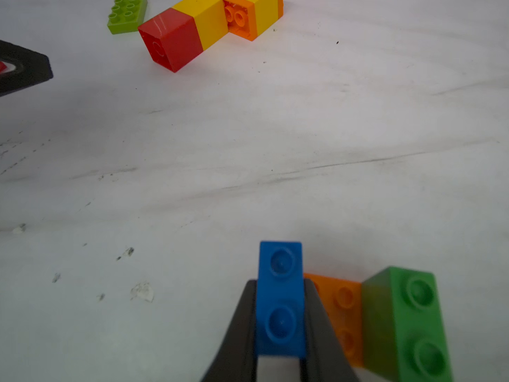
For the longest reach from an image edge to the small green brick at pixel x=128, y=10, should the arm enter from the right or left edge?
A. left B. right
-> B. right
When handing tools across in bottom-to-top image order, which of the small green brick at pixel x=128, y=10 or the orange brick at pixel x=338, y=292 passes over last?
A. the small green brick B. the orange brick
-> A. the small green brick
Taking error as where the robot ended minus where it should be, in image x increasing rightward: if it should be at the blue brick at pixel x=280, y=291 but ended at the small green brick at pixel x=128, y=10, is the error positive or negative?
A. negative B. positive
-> A. negative
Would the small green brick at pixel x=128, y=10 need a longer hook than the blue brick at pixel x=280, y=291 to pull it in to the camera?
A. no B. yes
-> B. yes
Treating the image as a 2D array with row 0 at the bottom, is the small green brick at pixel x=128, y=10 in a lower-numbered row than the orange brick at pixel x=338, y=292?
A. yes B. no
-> B. no
